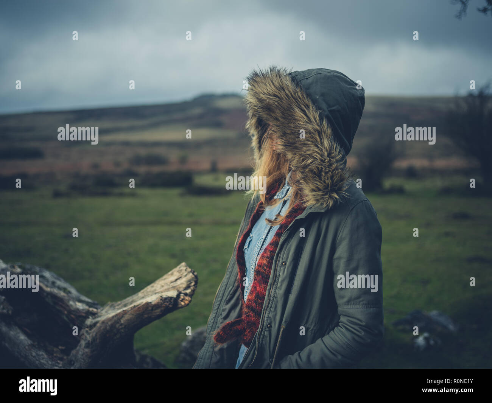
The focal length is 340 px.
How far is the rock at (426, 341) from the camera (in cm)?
453.1
